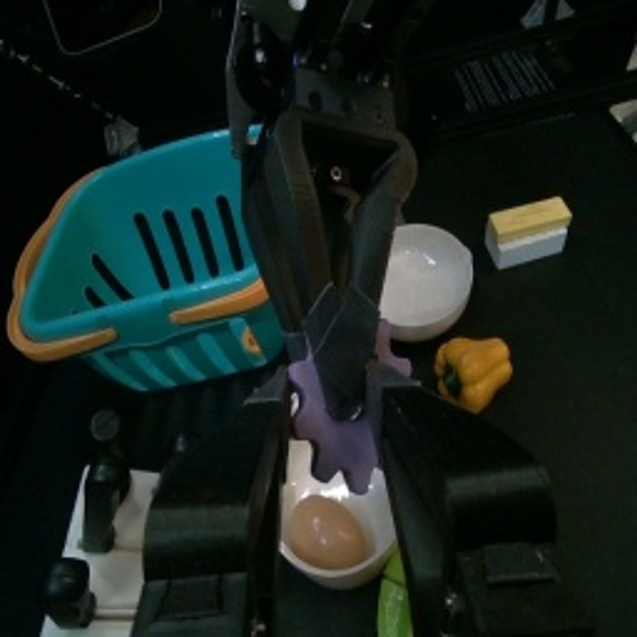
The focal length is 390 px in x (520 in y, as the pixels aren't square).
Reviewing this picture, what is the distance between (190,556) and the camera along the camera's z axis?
69mm

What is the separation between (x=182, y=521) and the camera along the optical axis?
7.0 centimetres

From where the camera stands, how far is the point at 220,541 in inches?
2.72

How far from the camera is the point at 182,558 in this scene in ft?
0.226

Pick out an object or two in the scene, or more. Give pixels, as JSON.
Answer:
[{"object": "purple gear", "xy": [337, 419]}]

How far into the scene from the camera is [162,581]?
6.9cm

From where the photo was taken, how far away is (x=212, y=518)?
70mm
